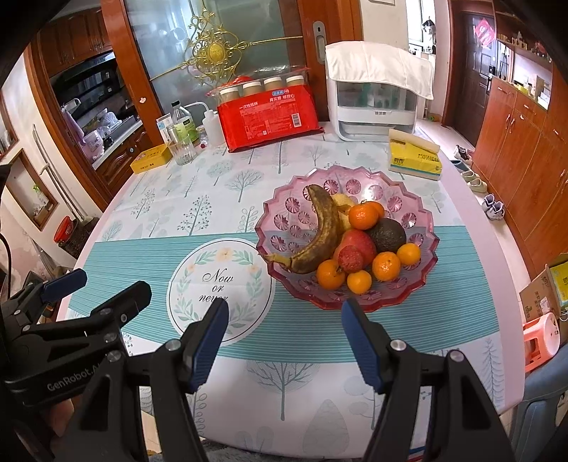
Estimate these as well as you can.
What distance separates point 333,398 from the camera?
22.3 centimeters
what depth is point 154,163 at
66.1 centimeters
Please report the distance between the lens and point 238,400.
23.5 centimeters
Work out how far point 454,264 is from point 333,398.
29.7 centimeters
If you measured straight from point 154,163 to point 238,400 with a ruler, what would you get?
78.9 centimeters
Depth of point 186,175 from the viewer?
58.1 centimeters
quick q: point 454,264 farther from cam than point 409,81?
nope
